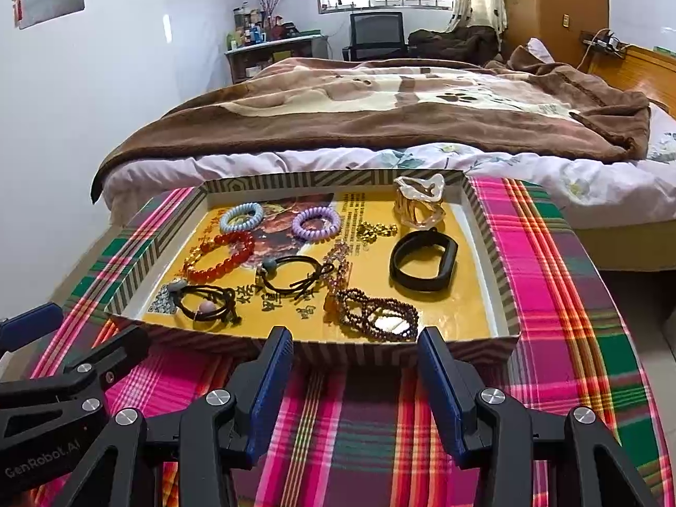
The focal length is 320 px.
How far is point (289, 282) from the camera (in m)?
0.273
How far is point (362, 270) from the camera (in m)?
0.278
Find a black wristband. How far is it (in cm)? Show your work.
Pixel: (417, 240)
Opposite edges: (392, 252), (454, 265)
Span in the image = √((454 - 392)² + (265 - 252)²) = 63 px
Actual span ≈ 5.4 cm
Distance from the camera = focal length × actual span / span in the image = 320 × 5.4 / 63 = 27.4 cm
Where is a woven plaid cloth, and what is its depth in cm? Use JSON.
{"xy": [355, 492], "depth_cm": 14.5}
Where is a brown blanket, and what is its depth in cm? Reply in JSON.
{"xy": [530, 105], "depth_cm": 92.9}
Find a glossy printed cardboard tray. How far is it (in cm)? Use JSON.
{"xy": [492, 341], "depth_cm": 17.7}
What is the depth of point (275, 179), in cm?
38.0
